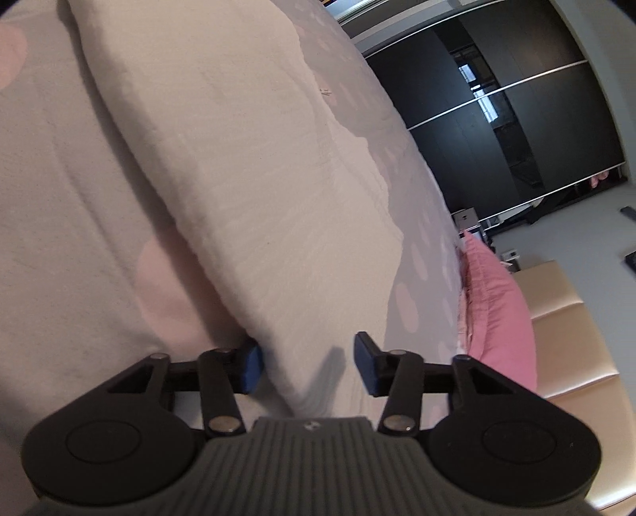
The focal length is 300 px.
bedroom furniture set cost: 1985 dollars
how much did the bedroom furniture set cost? 1985 dollars
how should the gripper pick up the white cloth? pinch a folded edge and lift gently
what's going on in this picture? a black two-fingered gripper with blue tips is over a bed with a folded white cloth on it, with a pillow, a padded headboard and a dark wardrobe beyond.
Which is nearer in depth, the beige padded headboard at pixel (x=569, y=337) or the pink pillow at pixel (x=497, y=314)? The pink pillow.
